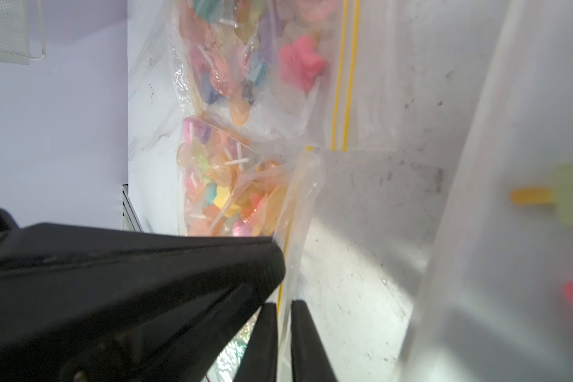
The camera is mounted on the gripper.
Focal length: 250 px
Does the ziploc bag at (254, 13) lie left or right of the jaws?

Left

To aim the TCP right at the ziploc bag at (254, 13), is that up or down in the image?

Up

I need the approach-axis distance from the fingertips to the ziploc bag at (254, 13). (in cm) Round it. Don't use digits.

Ten centimetres

